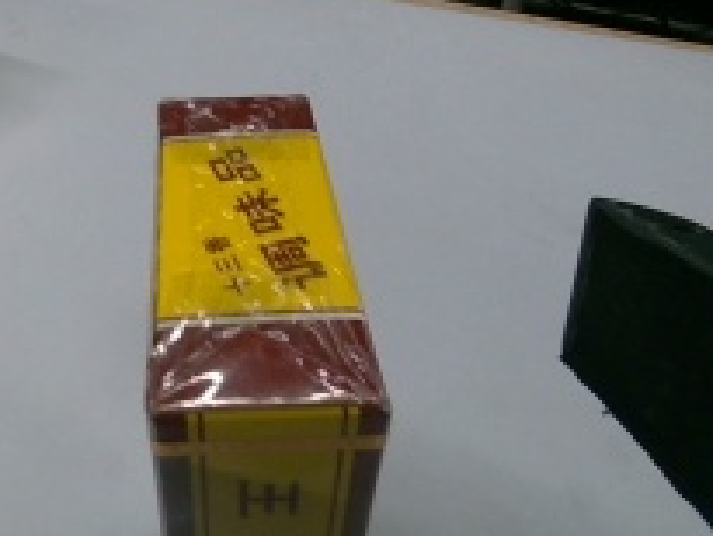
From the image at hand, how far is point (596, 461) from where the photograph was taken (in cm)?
22.5

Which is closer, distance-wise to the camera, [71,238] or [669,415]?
[669,415]

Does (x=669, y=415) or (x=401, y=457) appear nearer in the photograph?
(x=669, y=415)

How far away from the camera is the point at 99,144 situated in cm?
31.2

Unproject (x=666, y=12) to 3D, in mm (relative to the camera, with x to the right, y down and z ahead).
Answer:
(588, -500, 1573)

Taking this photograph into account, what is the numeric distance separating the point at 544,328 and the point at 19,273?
0.178 metres

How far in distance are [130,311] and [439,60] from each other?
221mm

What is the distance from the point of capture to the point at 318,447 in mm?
80

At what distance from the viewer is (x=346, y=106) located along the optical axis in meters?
0.351

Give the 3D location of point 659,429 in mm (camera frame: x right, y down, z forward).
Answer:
(33, 18, 96)

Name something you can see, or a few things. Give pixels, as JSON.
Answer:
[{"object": "wrapped box", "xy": [259, 314]}]

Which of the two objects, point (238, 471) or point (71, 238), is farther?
point (71, 238)

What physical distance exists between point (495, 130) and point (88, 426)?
0.219m

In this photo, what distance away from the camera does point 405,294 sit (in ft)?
0.868

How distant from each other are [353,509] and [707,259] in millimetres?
47

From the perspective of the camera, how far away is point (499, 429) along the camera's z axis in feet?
0.750

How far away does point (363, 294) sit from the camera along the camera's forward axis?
10.33 inches

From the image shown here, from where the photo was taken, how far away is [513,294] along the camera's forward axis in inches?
10.65
